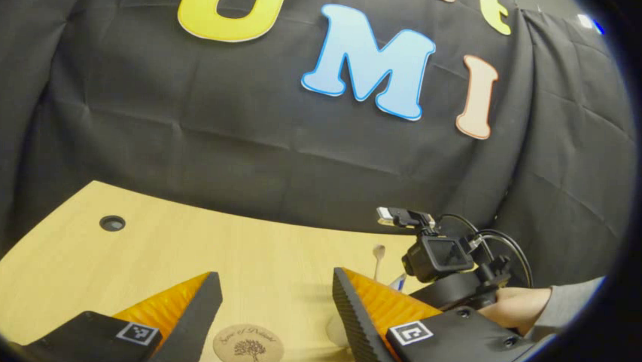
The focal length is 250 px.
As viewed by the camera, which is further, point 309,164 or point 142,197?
point 309,164

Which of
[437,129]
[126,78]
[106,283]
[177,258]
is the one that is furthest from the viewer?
[437,129]

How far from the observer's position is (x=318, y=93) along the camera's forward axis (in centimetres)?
68.8

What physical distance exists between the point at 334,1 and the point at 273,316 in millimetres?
983

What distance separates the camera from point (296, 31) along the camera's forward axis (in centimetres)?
61.1

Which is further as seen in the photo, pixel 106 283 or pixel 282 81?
pixel 282 81

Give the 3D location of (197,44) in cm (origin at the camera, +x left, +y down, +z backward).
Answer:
(35.9, -47.3, -54.9)

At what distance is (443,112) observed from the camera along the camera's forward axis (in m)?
0.770

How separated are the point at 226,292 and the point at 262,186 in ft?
1.413

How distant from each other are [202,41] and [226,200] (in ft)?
1.925

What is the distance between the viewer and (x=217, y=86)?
61.4 centimetres

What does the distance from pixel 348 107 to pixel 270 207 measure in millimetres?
445

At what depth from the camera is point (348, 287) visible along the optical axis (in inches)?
5.15

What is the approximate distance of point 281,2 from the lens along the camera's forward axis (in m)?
0.568

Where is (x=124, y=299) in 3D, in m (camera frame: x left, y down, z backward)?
(0.302, 0.233, -0.248)

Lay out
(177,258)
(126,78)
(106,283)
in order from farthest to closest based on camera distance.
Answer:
1. (126,78)
2. (177,258)
3. (106,283)

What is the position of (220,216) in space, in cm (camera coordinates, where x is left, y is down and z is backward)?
(27.7, 11.6, -62.8)

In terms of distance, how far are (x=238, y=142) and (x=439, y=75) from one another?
0.749m

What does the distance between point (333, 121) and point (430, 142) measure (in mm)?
375

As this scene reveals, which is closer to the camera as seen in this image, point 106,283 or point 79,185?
point 106,283

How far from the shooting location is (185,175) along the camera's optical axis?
0.668 metres

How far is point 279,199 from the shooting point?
775mm

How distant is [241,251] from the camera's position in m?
0.518
